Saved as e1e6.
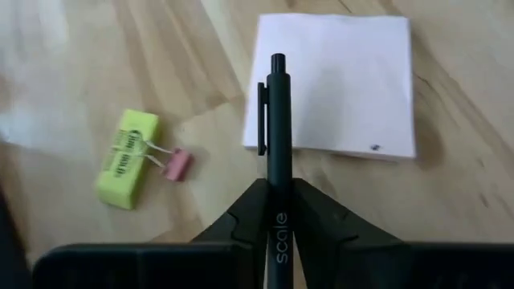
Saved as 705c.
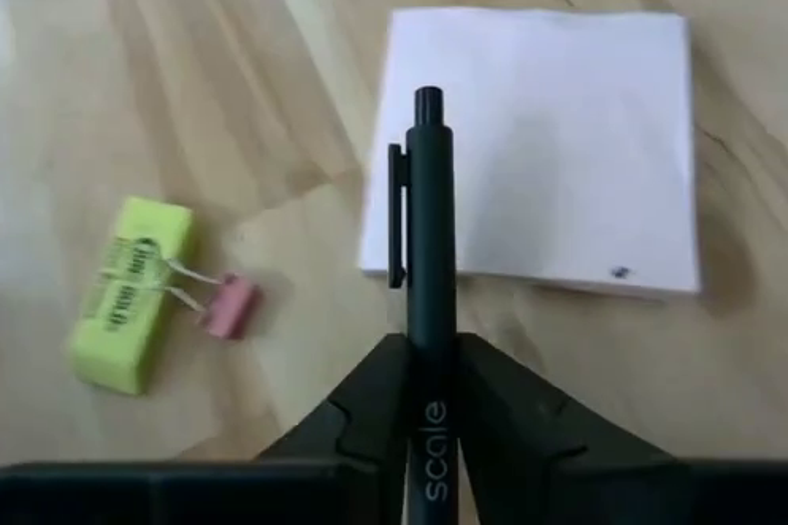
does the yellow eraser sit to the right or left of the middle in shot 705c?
Left.
